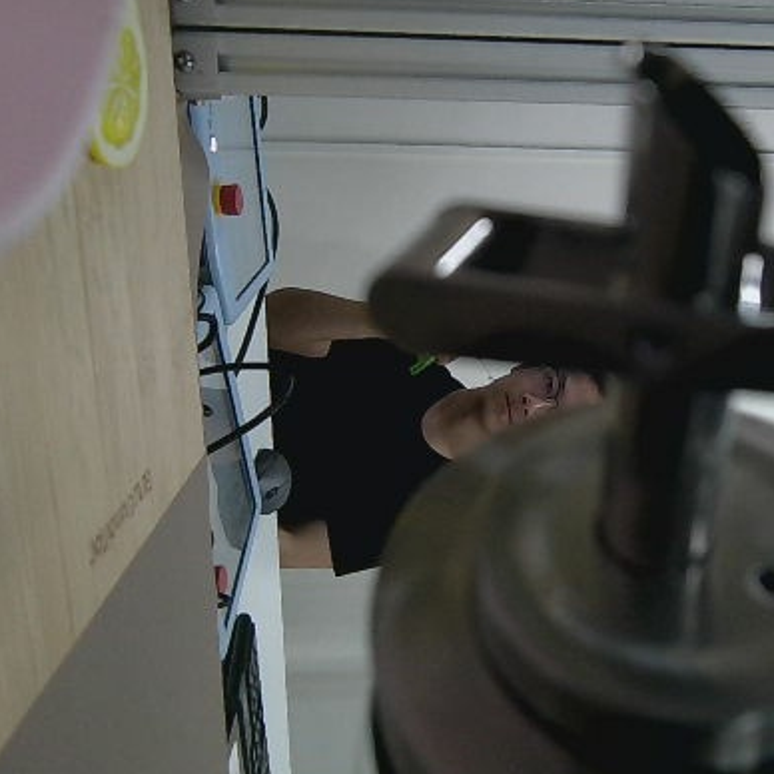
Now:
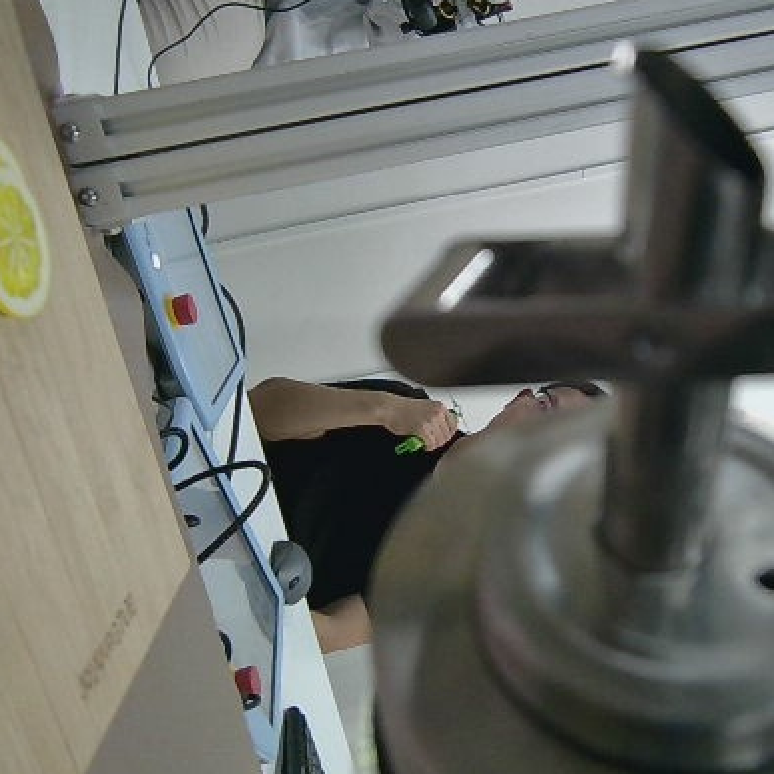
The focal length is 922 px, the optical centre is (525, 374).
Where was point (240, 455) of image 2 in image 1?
[250, 356]
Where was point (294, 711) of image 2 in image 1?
[244, 617]
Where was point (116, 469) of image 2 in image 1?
[160, 342]
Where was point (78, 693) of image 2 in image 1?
[88, 556]
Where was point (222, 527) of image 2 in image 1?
[220, 423]
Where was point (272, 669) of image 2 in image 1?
[237, 572]
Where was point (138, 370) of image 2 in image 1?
[195, 248]
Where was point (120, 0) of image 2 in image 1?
out of view
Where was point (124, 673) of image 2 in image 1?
[131, 546]
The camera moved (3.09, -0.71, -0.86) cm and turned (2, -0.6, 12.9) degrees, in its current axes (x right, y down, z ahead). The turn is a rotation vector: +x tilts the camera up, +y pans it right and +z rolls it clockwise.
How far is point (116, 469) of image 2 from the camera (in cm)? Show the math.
Match in image 1: (160, 342)
Lens distortion: small
With the camera's turn undone = (160, 342) rotated by (-2, 0.6, -12.9) degrees = (176, 455)
Parallax in x = 176 - 116 = 60 px
Pixels from centre = 176 - 525 = -349 px
Depth = (focal length * move right - pixels from centre * move ahead) / parallax = (922 * 3.09 - (-349) * (-0.86)) / 60 = (2848.98 - 300.14) / 60 = 2548.84 / 60 = 42.5 cm
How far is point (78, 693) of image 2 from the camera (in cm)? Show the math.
Match in image 1: (88, 556)
Lens distortion: small
With the camera's turn undone = (88, 556) rotated by (-2, 0.6, -12.9) degrees = (151, 681)
Parallax in x = 151 - 78 = 73 px
Pixels from centre = 151 - 525 = -374 px
Depth = (focal length * move right - pixels from centre * move ahead) / parallax = (922 * 3.09 - (-374) * (-0.86)) / 73 = (2848.98 - 321.64) / 73 = 2527.34 / 73 = 34.6 cm
